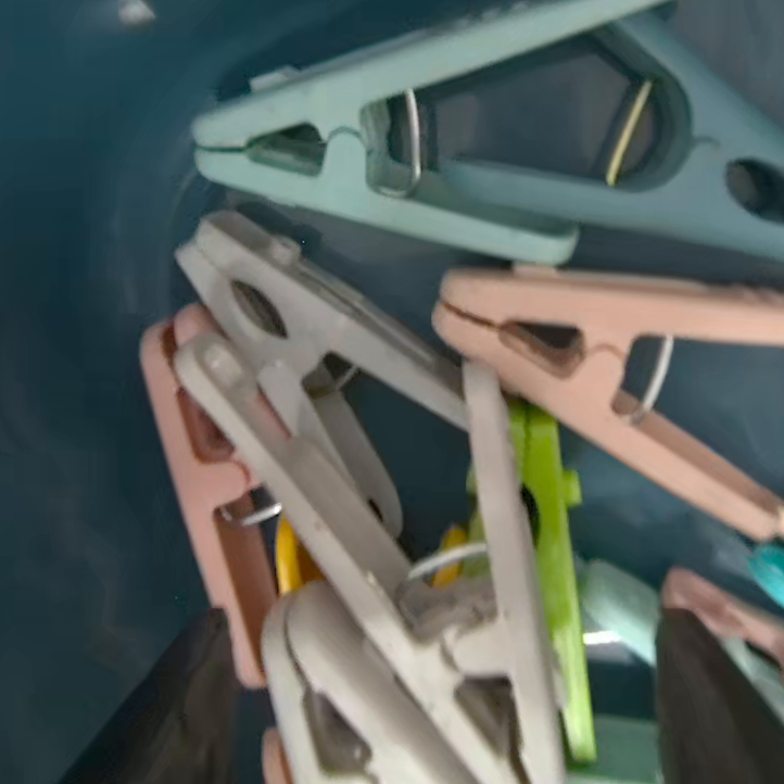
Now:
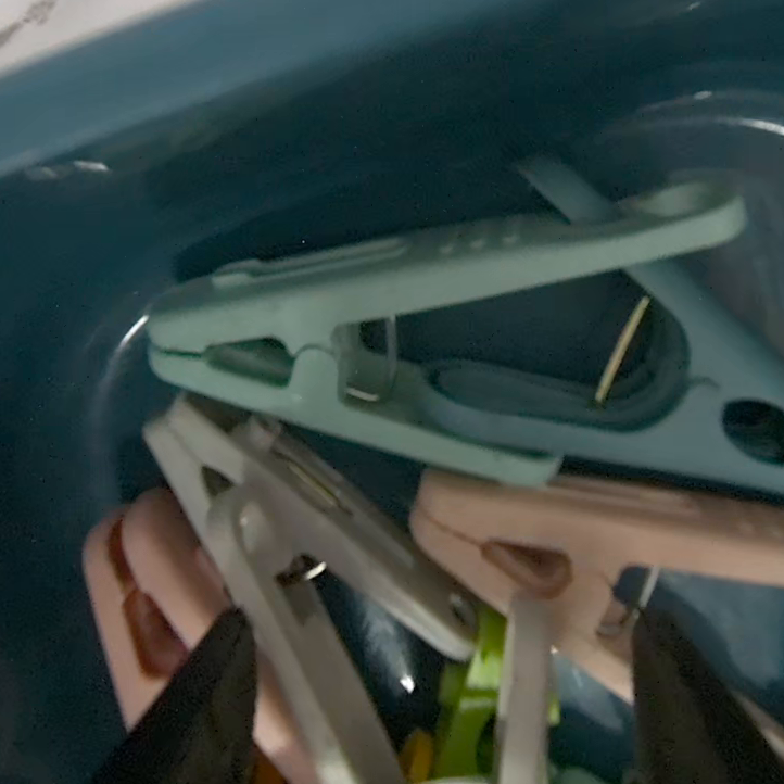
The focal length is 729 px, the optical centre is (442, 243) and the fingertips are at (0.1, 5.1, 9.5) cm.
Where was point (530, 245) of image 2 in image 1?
[536, 8]
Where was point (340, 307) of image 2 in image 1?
[365, 86]
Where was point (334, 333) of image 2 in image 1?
[361, 115]
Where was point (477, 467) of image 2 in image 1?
[495, 246]
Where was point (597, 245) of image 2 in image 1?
out of view
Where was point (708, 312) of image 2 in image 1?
[706, 75]
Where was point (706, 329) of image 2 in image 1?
[705, 90]
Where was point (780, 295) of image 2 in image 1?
out of view
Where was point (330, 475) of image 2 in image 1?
[349, 292]
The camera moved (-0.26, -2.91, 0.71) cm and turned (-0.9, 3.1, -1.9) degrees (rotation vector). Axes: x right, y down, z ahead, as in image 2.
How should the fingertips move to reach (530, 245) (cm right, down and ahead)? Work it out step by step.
In image 1: (536, 8)
Lens distortion: small
With the camera's turn undone = (536, 8) rotated by (0.9, -3.1, 1.9) degrees = (504, -1)
Parallax in y = -1 - 245 = -246 px
Pixels from centre = -1 - 243 = -244 px
Depth = (focal length · move down - pixels from centre · move ahead) / parallax = (729 · (-2.91) - (-244) · 0.71) / (-246) = (-2121.39 - (-173.24)) / (-246) = -1948.15 / (-246) = 7.9 cm
Right of the camera = (x - centre x) · depth / focal length = (530 - 442) · 7.9 / 729 = 1.0 cm
Down from the camera = (y - centre y) · depth / focal length = (245 - 243) · 7.9 / 729 = 0.0 cm
From the fingertips = (right, down, depth) - fingertips = (1.0, 0.0, 7.9) - (0.1, 5.1, 9.5) = (0.9, -5.1, -1.6) cm
Between the fingers? no
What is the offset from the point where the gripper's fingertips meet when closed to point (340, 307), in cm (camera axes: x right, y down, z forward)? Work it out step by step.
In image 1: (365, 86)
Lens distortion: small
With the camera's turn undone = (365, 86) rotated by (0.9, -3.1, 1.9) degrees = (330, 70)
Parallax in y = 70 - 307 = -237 px
Pixels from centre = 70 - 243 = -173 px
Depth = (focal length · move down - pixels from centre · move ahead) / parallax = (729 · (-2.91) - (-173) · 0.71) / (-237) = (-2121.39 - (-122.83)) / (-237) = -1998.56 / (-237) = 8.4 cm
Right of the camera = (x - centre x) · depth / focal length = (340 - 442) · 8.4 / 729 = -1.2 cm
Down from the camera = (y - centre y) · depth / focal length = (307 - 243) · 8.4 / 729 = 0.7 cm
From the fingertips = (right, down, depth) - fingertips = (-1.2, 0.7, 8.4) - (0.1, 5.1, 9.5) = (-1.3, -4.4, -1.1) cm
Between the fingers? no
